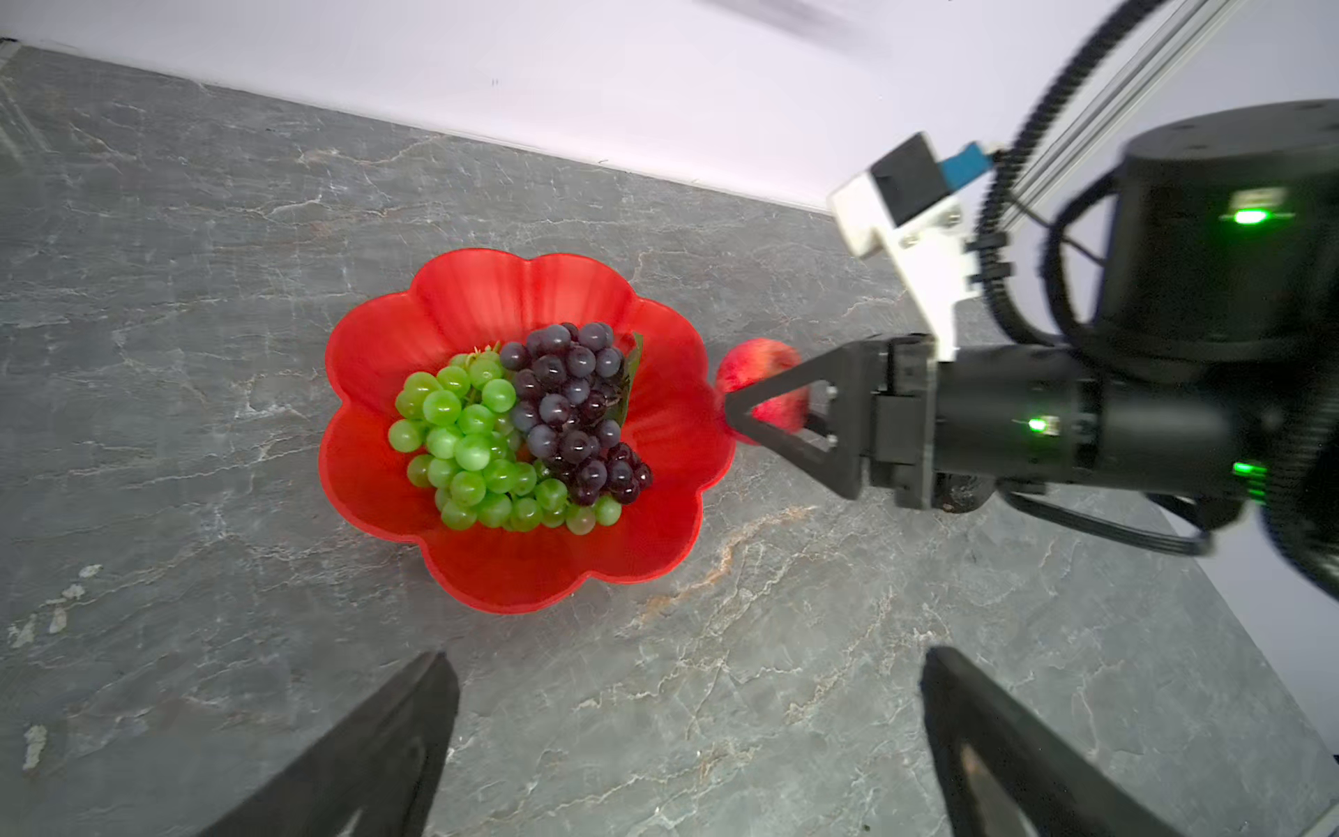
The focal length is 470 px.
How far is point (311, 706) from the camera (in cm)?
22.9
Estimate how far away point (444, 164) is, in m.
0.459
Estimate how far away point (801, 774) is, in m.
0.285
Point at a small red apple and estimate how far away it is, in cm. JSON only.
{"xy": [755, 358], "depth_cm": 25.7}
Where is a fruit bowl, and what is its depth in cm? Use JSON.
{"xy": [476, 298], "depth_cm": 34.9}
